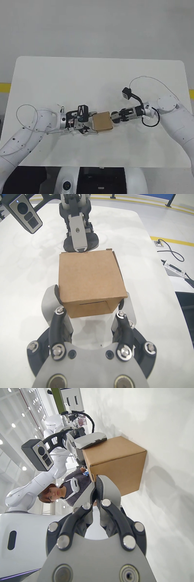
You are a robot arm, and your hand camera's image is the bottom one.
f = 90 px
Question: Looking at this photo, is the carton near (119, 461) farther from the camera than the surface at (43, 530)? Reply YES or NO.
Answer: NO

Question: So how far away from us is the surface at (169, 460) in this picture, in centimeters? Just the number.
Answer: 7.7

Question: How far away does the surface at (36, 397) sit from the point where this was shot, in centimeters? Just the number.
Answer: 467.5

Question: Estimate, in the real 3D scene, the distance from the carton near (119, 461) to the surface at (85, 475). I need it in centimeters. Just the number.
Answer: 92.4

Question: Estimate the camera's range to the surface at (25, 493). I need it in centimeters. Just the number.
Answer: 50.4

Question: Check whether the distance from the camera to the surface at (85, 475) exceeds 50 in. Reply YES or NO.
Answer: NO

